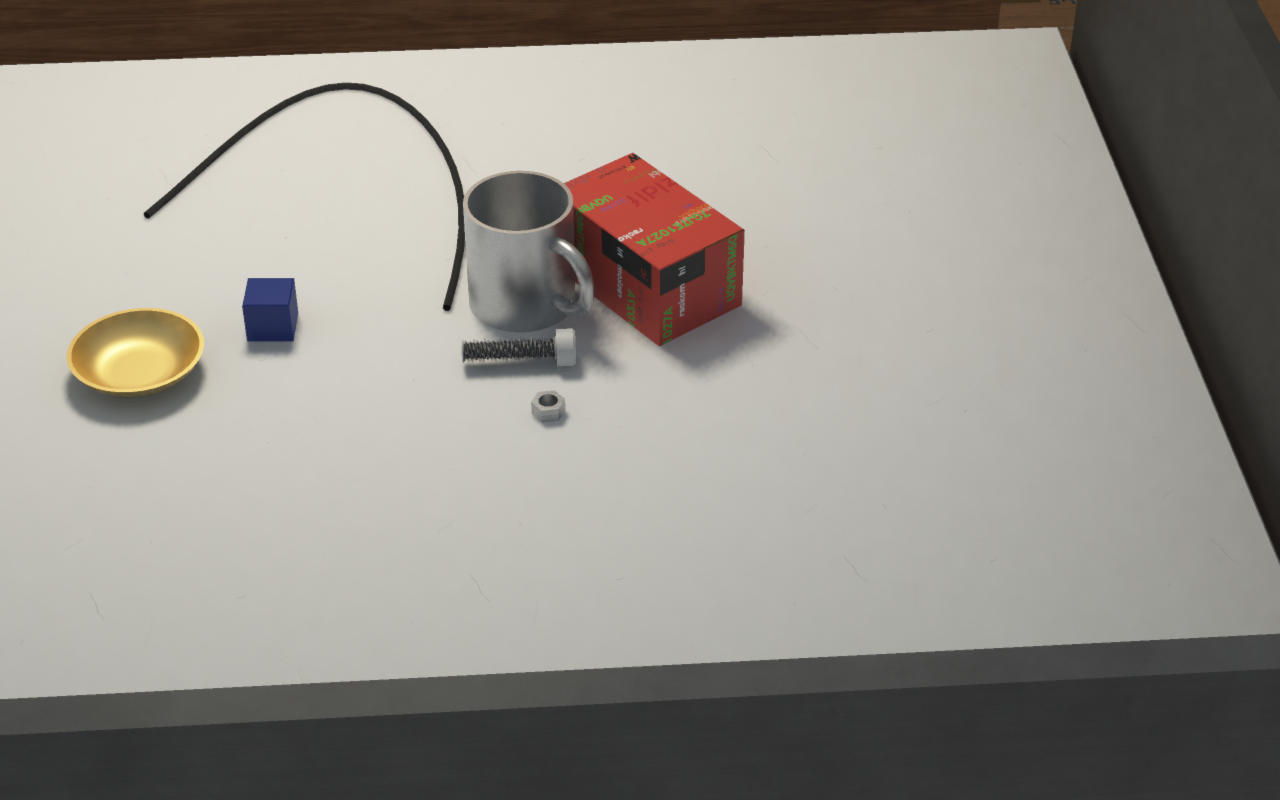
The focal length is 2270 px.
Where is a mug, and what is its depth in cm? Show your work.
Position in the image: (525, 261)
Opposite edges: (524, 171), (533, 330)
Size in the image = sqrt((533 - 524)**2 + (330 - 171)**2) = 159 px
True size ~ 10.9 cm
Depth = focal length * true size / size in the image = 2270 * 10.9 / 159 = 155.6 cm
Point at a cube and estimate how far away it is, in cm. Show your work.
Position in the image: (270, 309)
Opposite edges: (270, 278), (270, 341)
Size in the image = 341 - 278 = 63 px
True size ~ 4.2 cm
Depth = focal length * true size / size in the image = 2270 * 4.2 / 63 = 151.3 cm
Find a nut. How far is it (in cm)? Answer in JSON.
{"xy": [545, 401], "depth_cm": 147.8}
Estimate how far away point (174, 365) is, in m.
1.507
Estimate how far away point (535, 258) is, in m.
1.504
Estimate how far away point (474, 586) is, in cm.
135.2
